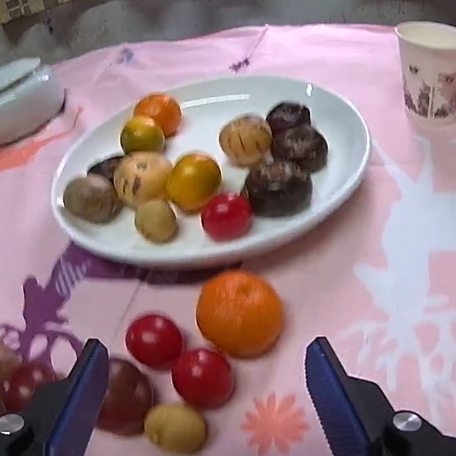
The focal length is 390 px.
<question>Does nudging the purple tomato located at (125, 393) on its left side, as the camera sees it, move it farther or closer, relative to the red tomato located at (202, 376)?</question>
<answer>closer</answer>
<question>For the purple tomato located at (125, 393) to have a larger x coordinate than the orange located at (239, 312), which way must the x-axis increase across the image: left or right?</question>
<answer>left</answer>
